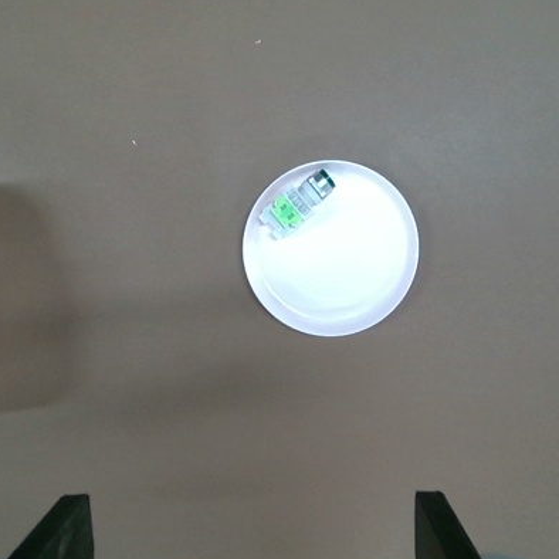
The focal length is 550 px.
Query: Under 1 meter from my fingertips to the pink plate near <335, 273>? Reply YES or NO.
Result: YES.
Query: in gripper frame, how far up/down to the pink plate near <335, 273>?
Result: Up 42 mm.
